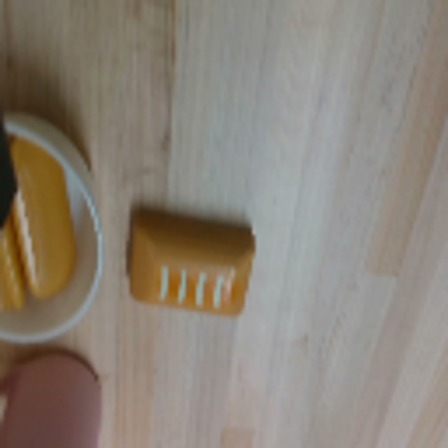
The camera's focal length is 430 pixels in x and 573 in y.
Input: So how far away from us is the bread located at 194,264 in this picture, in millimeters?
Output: Around 324 millimeters.
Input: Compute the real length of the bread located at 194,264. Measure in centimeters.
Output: Around 8.9 centimeters.
